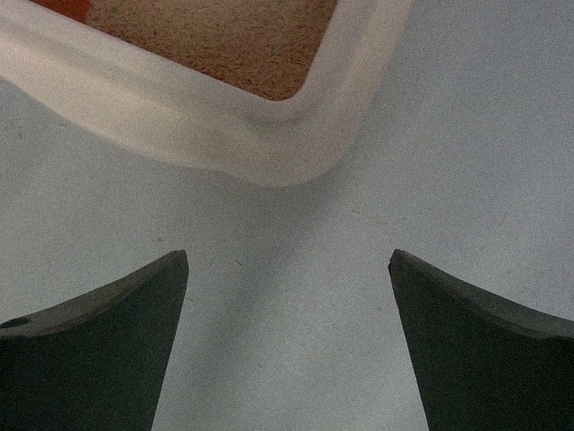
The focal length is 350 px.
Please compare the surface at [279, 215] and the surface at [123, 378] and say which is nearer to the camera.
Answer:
the surface at [123, 378]
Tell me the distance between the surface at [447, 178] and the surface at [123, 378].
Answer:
30.8 centimetres
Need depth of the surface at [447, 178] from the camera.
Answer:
32.3 centimetres
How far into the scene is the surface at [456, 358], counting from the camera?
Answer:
9.2 centimetres
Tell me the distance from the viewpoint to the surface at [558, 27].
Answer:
32.4 centimetres
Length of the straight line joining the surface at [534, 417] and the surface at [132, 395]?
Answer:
9.8 centimetres
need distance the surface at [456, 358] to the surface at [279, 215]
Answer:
24.8 centimetres
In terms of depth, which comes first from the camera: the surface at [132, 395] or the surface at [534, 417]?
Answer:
the surface at [534, 417]
